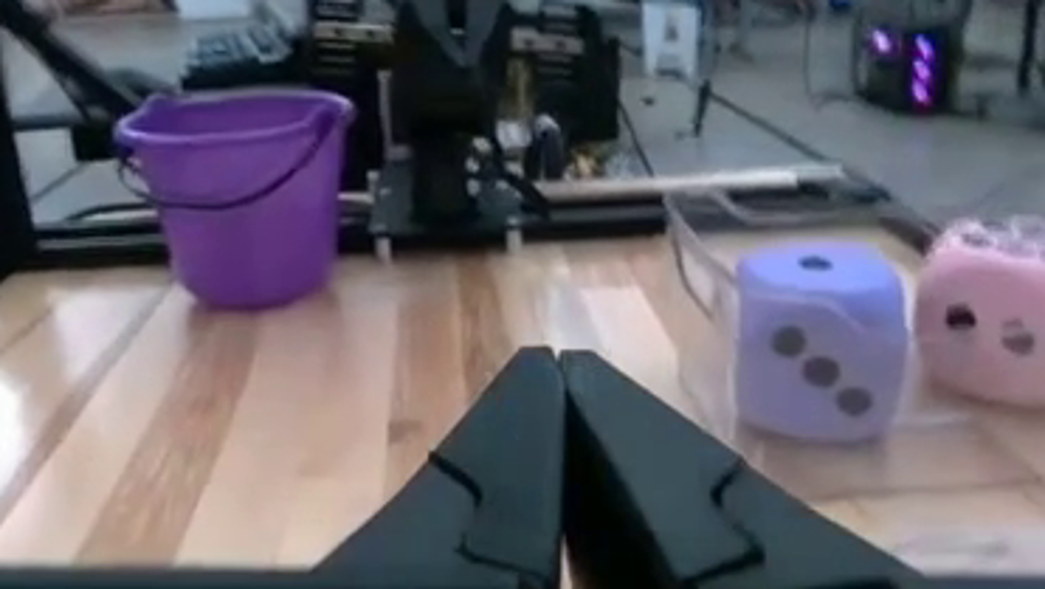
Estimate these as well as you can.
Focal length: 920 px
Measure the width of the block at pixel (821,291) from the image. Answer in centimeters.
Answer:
7.9 centimeters
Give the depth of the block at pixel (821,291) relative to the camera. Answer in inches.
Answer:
17.2 inches
